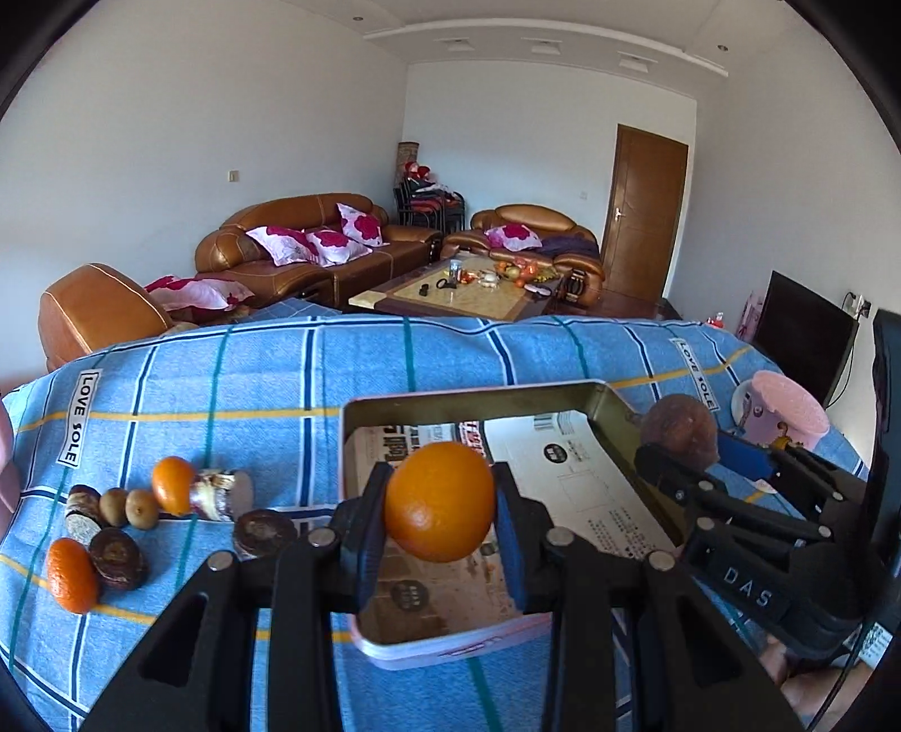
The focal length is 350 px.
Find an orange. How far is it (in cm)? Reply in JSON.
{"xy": [439, 496], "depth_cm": 9.4}
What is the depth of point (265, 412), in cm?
23.3
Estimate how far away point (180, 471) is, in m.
0.171
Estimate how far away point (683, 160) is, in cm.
261.2
